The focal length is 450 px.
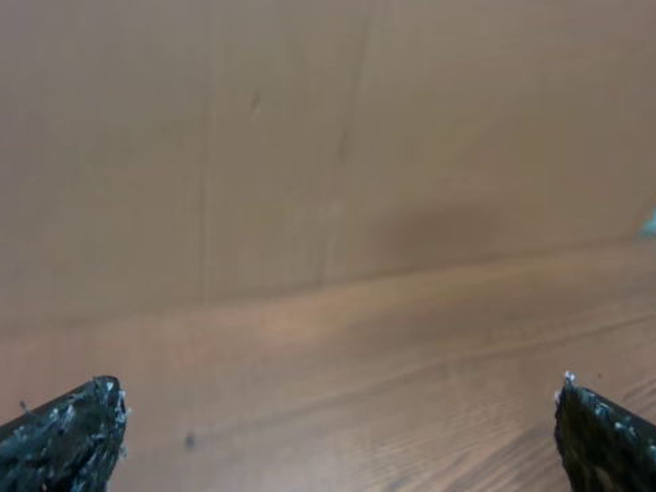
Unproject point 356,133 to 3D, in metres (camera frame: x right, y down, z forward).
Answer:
(0.030, -0.120, 0.472)

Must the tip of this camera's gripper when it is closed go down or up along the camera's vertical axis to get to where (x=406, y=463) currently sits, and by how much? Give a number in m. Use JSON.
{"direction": "down", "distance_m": 0.160}

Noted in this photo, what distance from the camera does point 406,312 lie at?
554 millimetres

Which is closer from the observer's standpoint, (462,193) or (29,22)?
(29,22)

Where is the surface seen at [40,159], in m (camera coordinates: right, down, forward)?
(-0.237, -0.072, 0.376)

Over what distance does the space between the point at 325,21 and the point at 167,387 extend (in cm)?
36.5

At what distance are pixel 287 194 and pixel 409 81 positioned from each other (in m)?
0.17

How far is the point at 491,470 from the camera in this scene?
394 millimetres

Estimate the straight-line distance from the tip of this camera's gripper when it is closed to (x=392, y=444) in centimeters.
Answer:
34.6

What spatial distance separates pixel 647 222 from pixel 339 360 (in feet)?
2.32

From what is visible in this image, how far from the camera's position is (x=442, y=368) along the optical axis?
48.8 centimetres

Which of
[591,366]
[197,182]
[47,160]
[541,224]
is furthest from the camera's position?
[541,224]

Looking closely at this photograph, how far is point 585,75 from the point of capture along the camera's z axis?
1.790 ft

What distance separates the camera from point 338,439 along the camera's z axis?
401 millimetres

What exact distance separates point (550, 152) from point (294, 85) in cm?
38.6

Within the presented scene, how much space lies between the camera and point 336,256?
1.836 feet

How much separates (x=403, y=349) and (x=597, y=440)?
43.3 cm

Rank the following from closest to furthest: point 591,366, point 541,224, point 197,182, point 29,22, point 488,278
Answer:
point 29,22
point 197,182
point 591,366
point 488,278
point 541,224

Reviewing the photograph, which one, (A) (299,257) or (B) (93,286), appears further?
(A) (299,257)

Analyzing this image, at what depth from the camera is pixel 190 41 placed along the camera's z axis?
0.37 m

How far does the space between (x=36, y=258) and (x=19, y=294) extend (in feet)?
0.14

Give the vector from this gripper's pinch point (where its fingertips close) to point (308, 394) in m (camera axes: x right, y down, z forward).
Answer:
(-0.022, 0.111, 0.340)

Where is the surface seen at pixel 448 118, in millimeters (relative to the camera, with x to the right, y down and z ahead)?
(140, -147, 505)

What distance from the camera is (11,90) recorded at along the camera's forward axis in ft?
1.12

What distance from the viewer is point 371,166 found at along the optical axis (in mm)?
504

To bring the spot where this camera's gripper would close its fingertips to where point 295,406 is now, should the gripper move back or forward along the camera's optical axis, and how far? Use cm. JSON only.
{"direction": "forward", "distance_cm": 32.8}

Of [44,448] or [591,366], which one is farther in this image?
[591,366]
